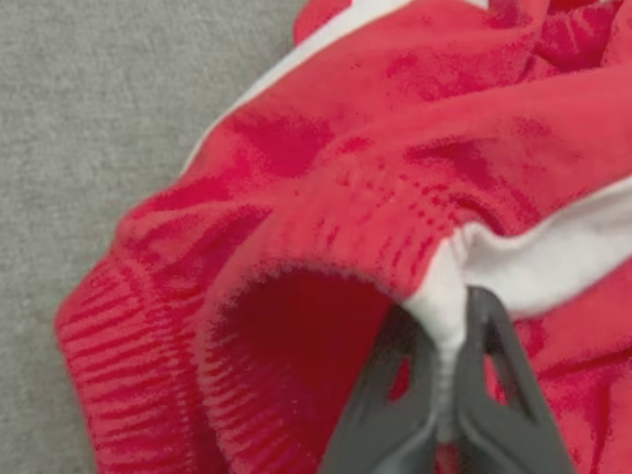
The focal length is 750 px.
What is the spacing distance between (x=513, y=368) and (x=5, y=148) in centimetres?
12.9

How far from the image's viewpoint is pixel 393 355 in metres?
0.09

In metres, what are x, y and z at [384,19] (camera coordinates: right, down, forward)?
(0.016, -0.050, 0.173)

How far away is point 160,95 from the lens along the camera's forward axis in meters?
0.19

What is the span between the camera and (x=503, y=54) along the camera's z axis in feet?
0.54

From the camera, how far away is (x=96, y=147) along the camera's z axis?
178mm

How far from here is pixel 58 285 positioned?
0.15 meters

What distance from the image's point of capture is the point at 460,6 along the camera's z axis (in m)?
0.18

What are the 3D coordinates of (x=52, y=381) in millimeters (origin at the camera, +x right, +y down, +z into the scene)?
(-48, 27, 144)

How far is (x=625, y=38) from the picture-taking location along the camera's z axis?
0.19 m

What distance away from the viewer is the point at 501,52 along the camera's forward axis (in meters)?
0.17

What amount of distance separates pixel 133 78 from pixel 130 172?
0.03m

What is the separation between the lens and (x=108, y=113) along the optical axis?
0.19 meters

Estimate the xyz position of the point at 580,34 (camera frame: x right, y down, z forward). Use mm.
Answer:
(69, -53, 188)

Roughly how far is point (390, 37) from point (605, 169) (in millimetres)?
66

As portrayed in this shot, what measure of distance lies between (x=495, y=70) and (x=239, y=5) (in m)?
0.09

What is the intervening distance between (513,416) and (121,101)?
141 mm
